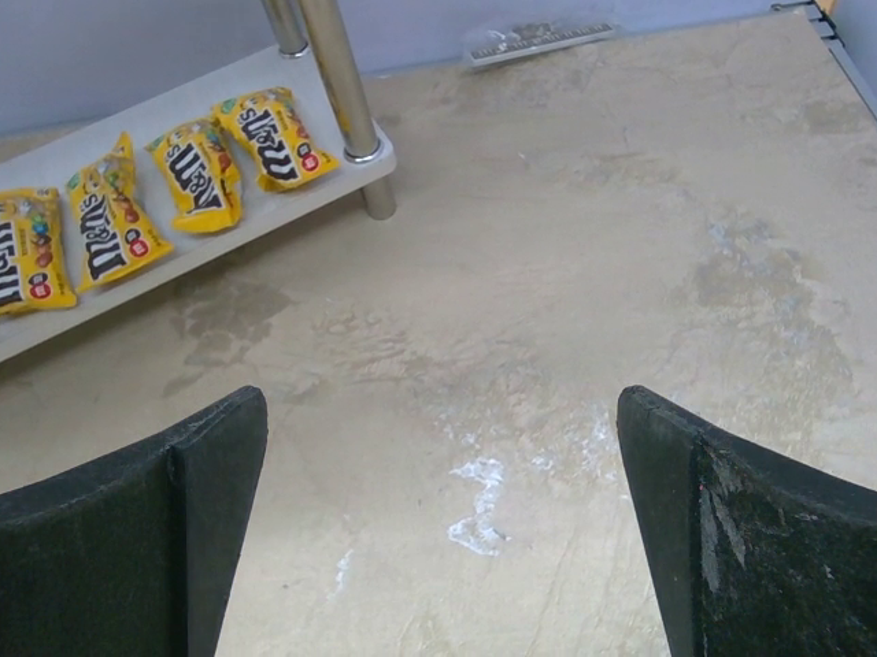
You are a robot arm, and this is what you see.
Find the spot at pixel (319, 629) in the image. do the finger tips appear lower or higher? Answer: Higher.
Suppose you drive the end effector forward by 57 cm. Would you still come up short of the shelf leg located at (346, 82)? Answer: Nope.
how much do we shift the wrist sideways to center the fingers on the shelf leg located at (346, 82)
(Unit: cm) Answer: 6.5 cm to the left.
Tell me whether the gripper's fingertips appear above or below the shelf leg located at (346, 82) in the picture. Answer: Below.
